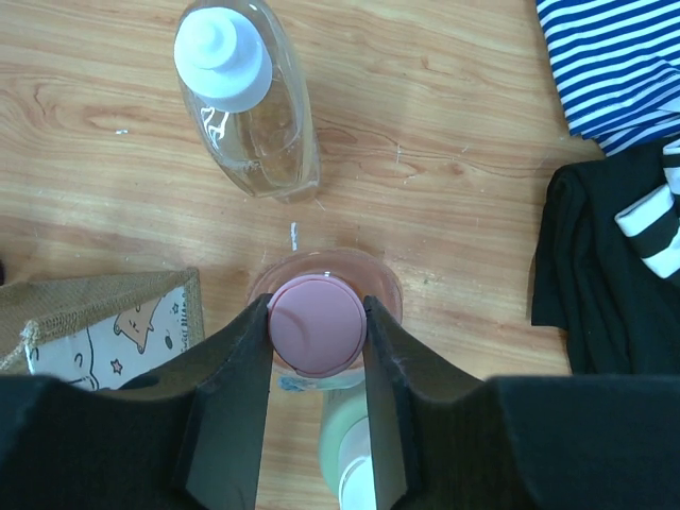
Question: Along the viewing direction, how far away is the spot at pixel <583, 66>? Tell me briefly.
Answer: Somewhere near 28.7 cm.

Question: Tell me how far into the scene the spot at pixel <101, 133> sits, measured from the camera. Tell me briefly.
Answer: Close to 31.6 cm.

Question: I'd like to know which is nearer the camera: the spot at pixel <434, 415> or the spot at pixel <82, 143>. Tell me briefly.
Answer: The spot at pixel <434, 415> is nearer the lens.

Question: How much distance separates the camera from the spot at pixel <424, 40>? Tell me briefly.
Answer: Somewhere near 30.8 cm.

Question: Can you tell how far the spot at pixel <140, 189> is from the camera? Tell me briefly.
Answer: Roughly 31.9 cm.

